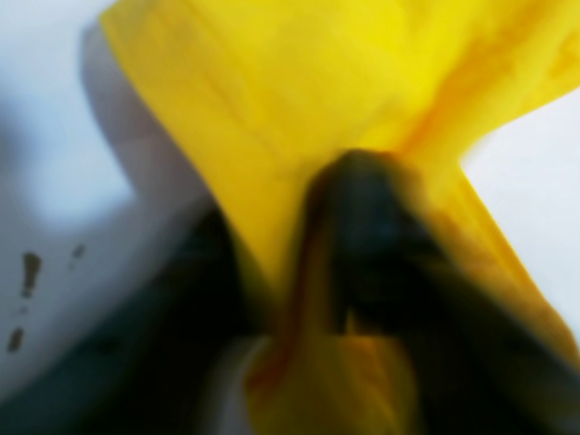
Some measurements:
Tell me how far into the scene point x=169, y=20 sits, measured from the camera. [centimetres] The camera is 10.8 centimetres from point x=169, y=20.
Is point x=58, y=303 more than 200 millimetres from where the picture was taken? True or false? False
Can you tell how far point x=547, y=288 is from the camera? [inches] Point x=547, y=288 sits about 5.1 inches away.
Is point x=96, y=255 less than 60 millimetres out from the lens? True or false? False
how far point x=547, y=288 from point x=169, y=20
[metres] That's roughly 0.134 metres.
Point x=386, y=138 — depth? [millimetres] 119 millimetres from the camera.
